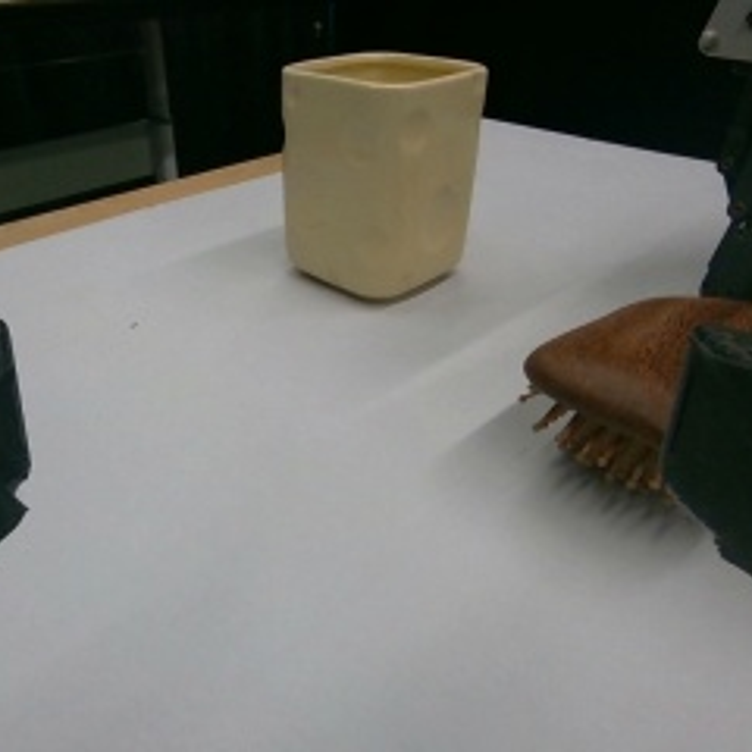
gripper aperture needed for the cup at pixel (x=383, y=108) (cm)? 9.7 cm.
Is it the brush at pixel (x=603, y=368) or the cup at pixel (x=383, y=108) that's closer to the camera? The brush.
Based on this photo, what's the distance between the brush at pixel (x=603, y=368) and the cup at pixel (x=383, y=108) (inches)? 5.9 in.
